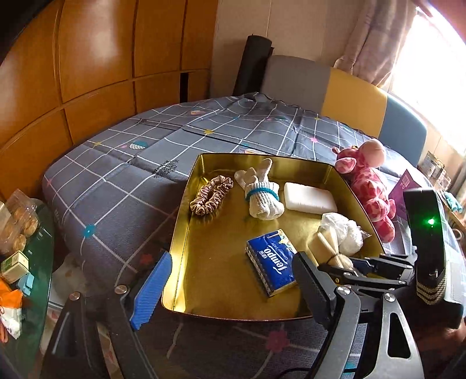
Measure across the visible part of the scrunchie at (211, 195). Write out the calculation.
Real size ~ 4.5 cm
Edges: (200, 187), (222, 203)
Size in pixels = sqrt((222 - 200)**2 + (203 - 187)**2) = 27 px
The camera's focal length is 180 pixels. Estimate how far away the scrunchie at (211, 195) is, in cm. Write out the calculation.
Depth = focal length * real size / size in pixels = 180 * 4.5 / 27 = 30.0 cm
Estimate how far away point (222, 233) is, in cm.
25.5
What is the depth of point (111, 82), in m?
0.516
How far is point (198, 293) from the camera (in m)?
0.188
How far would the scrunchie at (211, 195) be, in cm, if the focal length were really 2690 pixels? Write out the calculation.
Depth = focal length * real size / size in pixels = 2690 * 4.5 / 27 = 448.3 cm
